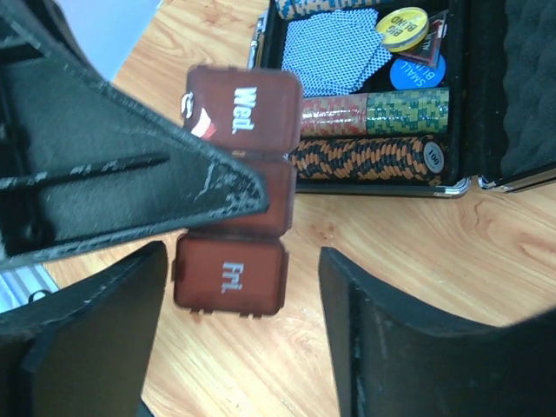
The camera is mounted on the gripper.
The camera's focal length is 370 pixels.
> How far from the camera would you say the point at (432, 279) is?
The camera is 33.4 cm from the point at (432, 279).
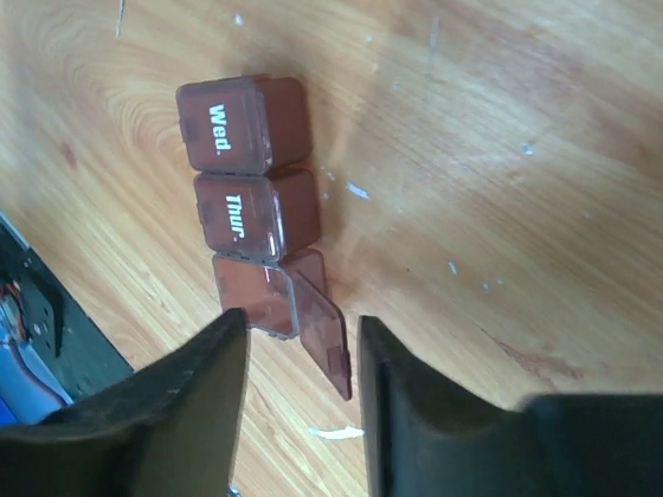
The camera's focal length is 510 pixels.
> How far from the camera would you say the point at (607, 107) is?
The camera is 11.1 cm from the point at (607, 107).
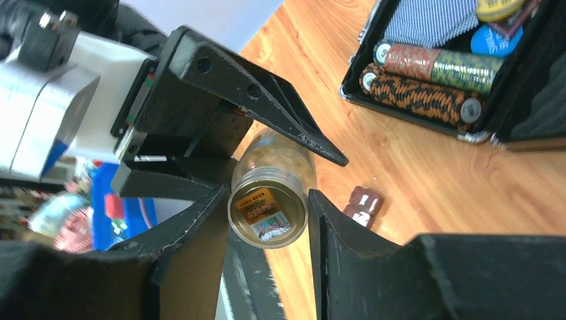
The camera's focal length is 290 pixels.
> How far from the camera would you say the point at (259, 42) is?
The camera is 65.9 cm from the point at (259, 42).
